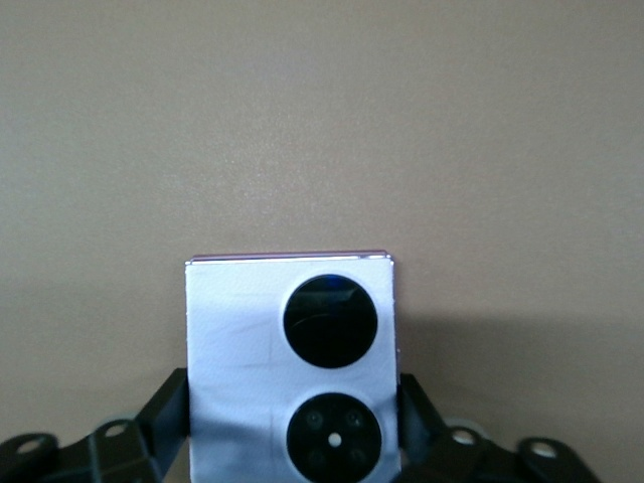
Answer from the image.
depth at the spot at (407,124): 15 centimetres
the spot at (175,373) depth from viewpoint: 14 centimetres
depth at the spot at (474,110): 15 centimetres
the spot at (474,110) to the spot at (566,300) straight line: 8 centimetres
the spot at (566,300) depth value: 14 centimetres
